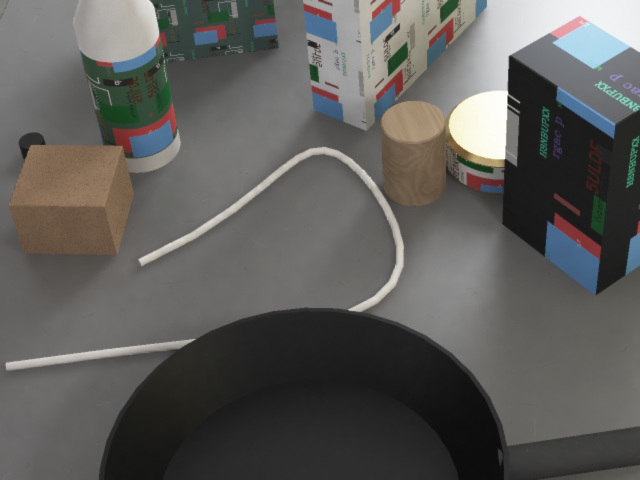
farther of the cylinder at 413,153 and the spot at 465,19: spot at 465,19
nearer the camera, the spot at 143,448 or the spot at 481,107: spot at 143,448
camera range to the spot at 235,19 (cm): 110.0
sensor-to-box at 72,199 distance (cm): 93.9
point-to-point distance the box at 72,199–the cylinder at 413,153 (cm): 24.4
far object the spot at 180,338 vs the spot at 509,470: spot at 180,338
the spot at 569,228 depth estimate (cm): 89.3
